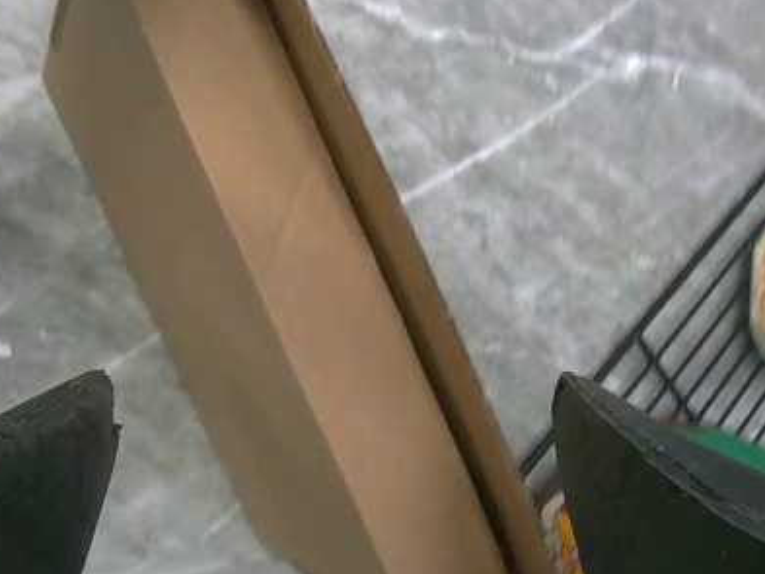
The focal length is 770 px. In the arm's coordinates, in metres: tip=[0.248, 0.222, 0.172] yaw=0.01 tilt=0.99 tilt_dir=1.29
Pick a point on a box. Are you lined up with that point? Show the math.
Box: at (213, 121)
Going straight down, the gripper lands at: (250, 378)
Error right in the picture: about -0.016 m
Error up in the picture: about 0.060 m
Picture right, in the arm's axes = (cos(yaw), sin(yaw)) = (cos(0.01), sin(0.01)) = (1.000, 0.010)
Picture up, in the arm's axes = (-sin(yaw), cos(yaw)) = (-0.010, 1.000)
Move = error right * picture right + error up * picture up = -0.016 * (1.000, 0.010) + 0.060 * (-0.010, 1.000) = (-0.017, 0.060) m
Goal = tip + move = (0.248, 0.222) + (-0.017, 0.060) = (0.231, 0.282) m
Distance to move = sqrt((-0.017)^2 + 0.060^2) = 0.062 m
Lined up (within 0.02 m)? 0.062 >= 0.02, so no
